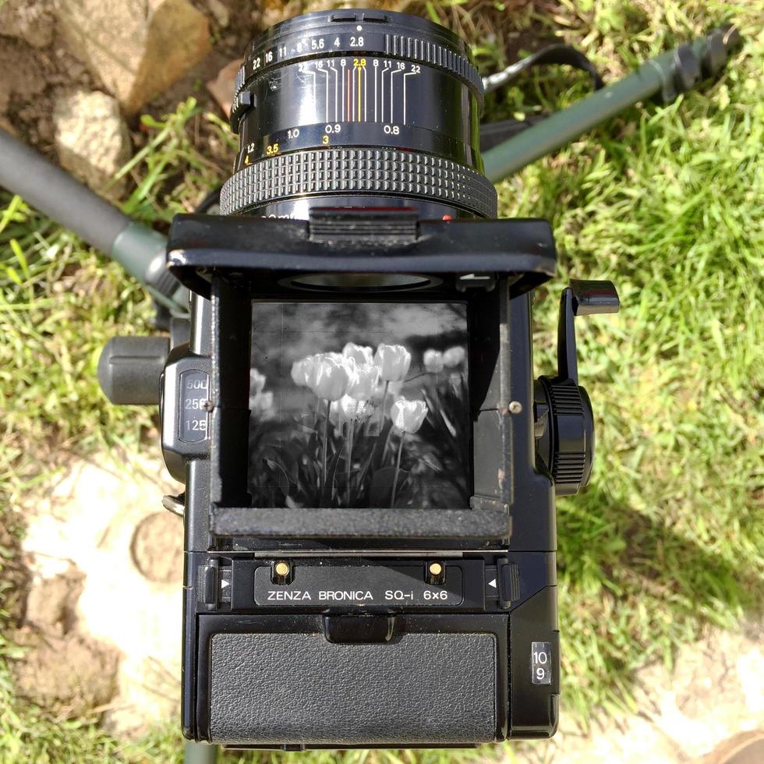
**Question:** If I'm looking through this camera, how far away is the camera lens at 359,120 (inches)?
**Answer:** Somewhere near 12.0 in.

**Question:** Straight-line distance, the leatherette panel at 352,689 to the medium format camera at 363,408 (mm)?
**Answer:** My estimate is 71 mm.

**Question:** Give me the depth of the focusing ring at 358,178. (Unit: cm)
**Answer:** It's roughly 30.1 cm from the lens.

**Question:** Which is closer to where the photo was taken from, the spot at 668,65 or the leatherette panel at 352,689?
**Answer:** The leatherette panel at 352,689, by the look of it.

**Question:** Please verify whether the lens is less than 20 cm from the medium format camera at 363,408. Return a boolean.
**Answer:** False

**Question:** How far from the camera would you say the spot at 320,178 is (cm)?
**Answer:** The camera is 30.2 cm from the spot at 320,178.

